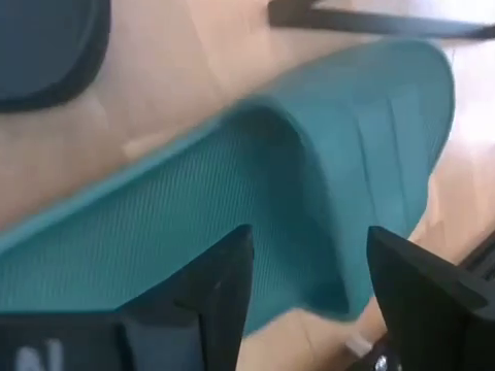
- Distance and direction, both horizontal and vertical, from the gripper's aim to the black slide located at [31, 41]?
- 7.9 cm left / 6.0 cm up
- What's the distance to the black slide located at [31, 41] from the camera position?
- around 8.9 cm
